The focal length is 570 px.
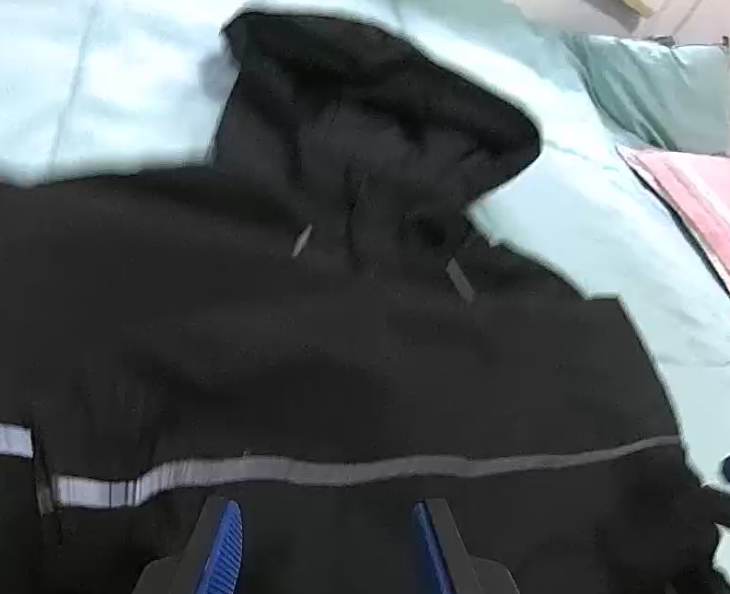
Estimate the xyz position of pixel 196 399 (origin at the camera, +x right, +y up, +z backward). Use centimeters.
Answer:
(-7.0, -4.2, -22.8)

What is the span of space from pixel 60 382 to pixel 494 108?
39.3 cm

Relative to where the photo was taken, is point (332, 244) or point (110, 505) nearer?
point (110, 505)

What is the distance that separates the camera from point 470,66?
2.316 ft

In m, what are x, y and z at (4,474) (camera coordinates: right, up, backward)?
(-0.127, -0.060, -0.164)

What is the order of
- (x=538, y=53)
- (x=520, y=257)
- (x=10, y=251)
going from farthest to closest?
(x=538, y=53) → (x=520, y=257) → (x=10, y=251)

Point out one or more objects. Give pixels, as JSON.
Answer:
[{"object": "black hooded jacket", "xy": [306, 322]}]

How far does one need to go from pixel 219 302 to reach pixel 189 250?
0.032 m

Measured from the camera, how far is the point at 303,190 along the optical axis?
1.157 ft

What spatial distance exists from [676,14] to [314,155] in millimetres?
1002

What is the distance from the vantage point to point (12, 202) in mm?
232

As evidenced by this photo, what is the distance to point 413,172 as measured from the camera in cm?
41.0

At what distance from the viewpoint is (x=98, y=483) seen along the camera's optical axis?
0.185 metres

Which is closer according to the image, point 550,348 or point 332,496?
point 332,496

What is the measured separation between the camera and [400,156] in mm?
425

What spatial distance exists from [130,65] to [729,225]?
78.7 centimetres

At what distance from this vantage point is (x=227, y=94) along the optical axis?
1.391 ft

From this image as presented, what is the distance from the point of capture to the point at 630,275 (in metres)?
0.568
